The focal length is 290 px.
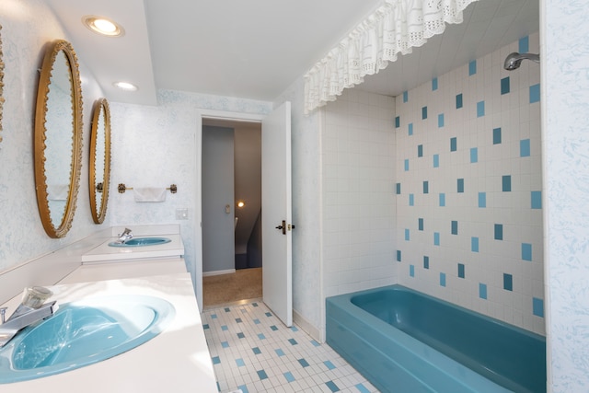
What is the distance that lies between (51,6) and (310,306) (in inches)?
97.3

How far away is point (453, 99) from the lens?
2195 millimetres

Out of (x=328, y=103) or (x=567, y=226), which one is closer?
(x=567, y=226)

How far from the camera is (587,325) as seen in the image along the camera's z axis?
830 millimetres

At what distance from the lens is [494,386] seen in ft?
4.08

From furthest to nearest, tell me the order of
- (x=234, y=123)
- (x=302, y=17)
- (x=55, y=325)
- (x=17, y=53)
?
(x=234, y=123) > (x=302, y=17) > (x=17, y=53) > (x=55, y=325)

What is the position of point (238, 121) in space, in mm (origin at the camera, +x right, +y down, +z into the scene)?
(-601, -814, 3146)

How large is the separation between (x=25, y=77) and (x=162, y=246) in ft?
3.86

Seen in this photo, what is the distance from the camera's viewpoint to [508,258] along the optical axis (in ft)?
6.09

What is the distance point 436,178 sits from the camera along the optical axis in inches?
92.3

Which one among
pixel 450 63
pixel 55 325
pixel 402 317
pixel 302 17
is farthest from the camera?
pixel 402 317

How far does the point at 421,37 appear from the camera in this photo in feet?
4.37

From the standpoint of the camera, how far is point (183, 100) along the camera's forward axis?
2914mm

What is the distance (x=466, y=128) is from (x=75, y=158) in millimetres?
2482

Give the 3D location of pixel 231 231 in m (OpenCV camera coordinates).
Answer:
(-0.98, 0.54, 4.53)

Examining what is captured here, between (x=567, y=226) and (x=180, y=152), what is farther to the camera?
(x=180, y=152)

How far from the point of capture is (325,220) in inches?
92.4

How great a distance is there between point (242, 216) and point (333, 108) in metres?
3.85

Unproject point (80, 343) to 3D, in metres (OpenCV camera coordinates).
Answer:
(-0.63, 0.43, 0.86)

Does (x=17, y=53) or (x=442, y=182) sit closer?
(x=17, y=53)

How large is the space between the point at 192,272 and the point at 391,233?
6.37 ft

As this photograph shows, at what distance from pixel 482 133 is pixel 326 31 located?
1260mm

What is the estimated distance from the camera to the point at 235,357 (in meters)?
2.12
